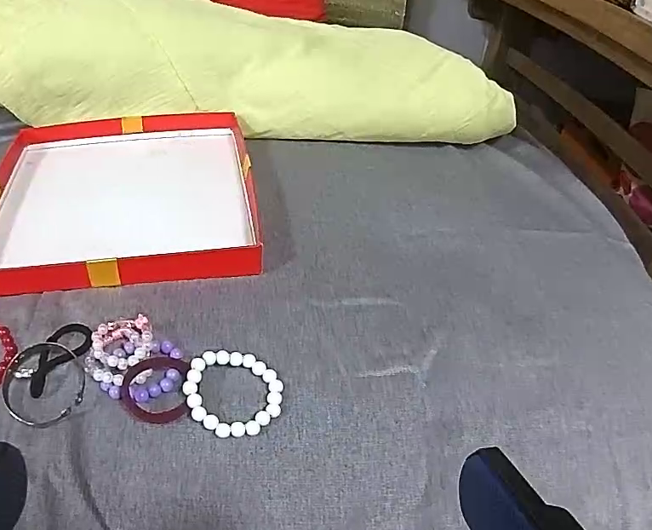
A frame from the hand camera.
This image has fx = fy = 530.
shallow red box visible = true
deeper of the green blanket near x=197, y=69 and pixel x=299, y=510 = the green blanket near x=197, y=69
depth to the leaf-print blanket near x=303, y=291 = no leaf-print blanket visible
